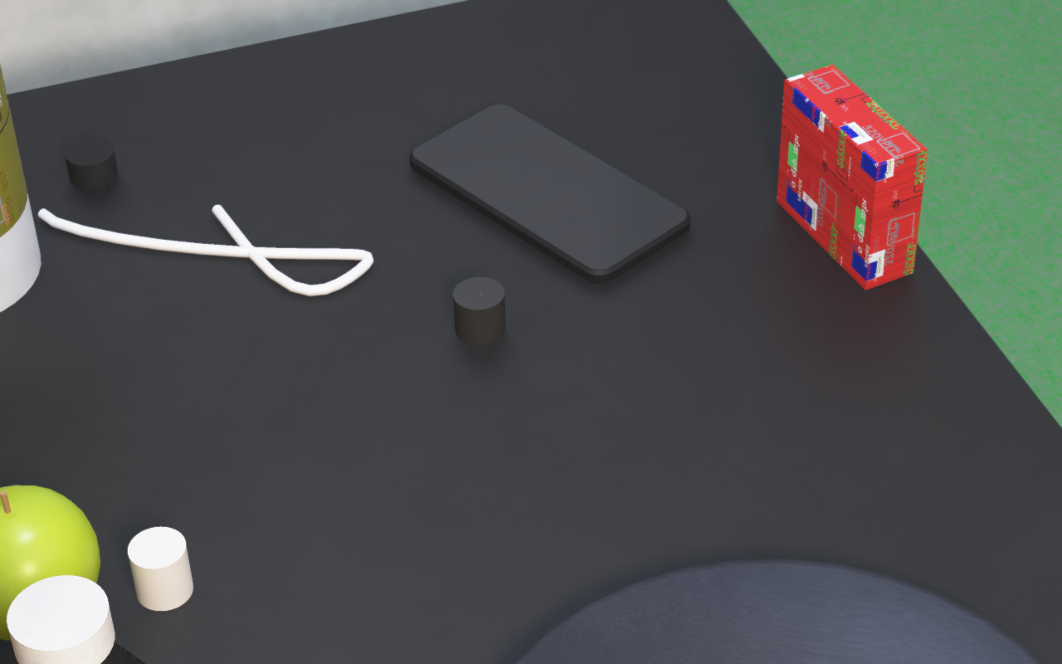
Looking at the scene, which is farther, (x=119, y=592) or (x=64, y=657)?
(x=119, y=592)

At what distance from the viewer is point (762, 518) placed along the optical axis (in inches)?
37.33

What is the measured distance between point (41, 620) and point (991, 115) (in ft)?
7.14

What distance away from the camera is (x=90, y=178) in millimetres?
1133

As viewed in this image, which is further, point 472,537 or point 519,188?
point 519,188

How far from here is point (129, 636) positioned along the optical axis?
0.91 m

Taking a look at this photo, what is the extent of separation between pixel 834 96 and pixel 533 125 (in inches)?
6.93

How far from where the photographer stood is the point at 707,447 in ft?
3.22

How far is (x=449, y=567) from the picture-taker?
93.1cm

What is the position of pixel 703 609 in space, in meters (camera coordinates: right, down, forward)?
(0.069, 0.111, 0.886)

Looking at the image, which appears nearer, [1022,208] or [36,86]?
[36,86]

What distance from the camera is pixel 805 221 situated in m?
1.09

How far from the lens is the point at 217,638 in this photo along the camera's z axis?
903mm

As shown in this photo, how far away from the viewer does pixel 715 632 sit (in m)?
0.88

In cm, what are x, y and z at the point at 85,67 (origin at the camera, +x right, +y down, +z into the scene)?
(-28.0, -16.6, 139.0)

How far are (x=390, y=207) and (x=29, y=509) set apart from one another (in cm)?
30.3

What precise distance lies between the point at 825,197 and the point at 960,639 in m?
0.27
